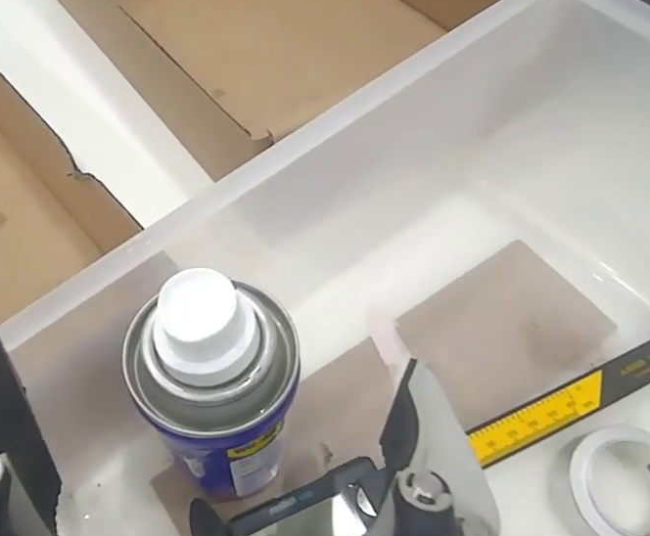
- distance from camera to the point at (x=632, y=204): 24.9 centimeters
